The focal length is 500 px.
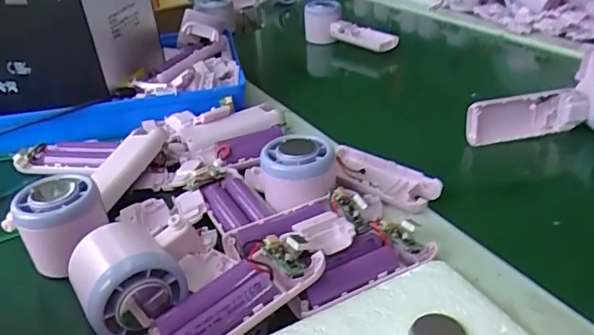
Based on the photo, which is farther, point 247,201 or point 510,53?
point 510,53

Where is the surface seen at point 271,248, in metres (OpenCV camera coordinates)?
(-0.015, 0.049, 0.304)

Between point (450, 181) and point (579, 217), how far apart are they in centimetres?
13.3

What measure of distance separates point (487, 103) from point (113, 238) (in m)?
0.33

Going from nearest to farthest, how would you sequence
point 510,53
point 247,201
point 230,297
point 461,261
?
1. point 230,297
2. point 461,261
3. point 247,201
4. point 510,53

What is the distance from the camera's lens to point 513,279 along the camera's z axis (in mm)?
321

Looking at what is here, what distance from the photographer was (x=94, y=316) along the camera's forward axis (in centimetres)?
27.6

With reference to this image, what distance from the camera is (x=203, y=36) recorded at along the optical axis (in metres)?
0.55

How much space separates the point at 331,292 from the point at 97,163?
10.61 inches

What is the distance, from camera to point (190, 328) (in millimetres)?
274

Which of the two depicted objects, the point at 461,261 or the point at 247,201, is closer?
the point at 461,261

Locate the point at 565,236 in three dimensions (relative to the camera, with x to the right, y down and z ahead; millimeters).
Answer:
(269, 69, 500)

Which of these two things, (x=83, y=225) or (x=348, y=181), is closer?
(x=83, y=225)

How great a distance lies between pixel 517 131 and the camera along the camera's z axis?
47.7 centimetres

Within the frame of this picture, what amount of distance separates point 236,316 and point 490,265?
0.563ft

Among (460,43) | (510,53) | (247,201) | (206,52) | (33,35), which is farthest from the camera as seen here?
(460,43)

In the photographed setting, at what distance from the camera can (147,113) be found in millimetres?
509

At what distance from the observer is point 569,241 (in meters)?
0.50

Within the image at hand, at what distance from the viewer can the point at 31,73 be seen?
1.688 feet

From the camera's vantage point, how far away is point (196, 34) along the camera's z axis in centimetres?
53.7

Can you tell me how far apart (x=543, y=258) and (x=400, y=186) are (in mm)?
215

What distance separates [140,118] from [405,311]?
346mm

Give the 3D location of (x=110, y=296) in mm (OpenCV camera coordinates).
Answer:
(-102, 70, 274)
